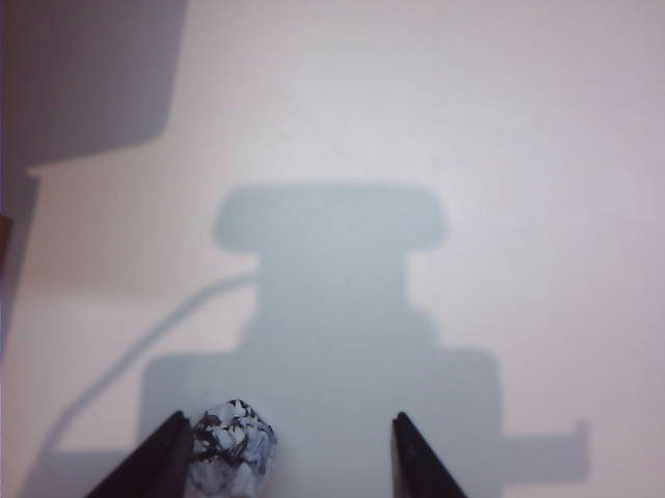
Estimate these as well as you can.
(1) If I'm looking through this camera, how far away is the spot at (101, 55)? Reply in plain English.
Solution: Looking through the camera, the spot at (101, 55) is about 7.3 inches away.
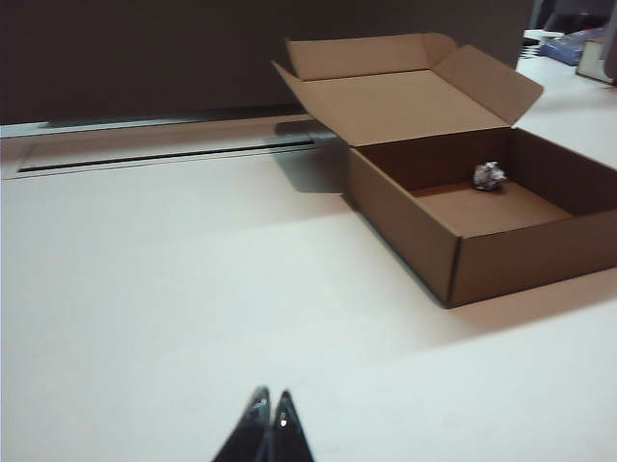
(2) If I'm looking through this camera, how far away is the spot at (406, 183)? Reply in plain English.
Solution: Looking through the camera, the spot at (406, 183) is about 19.1 inches away.
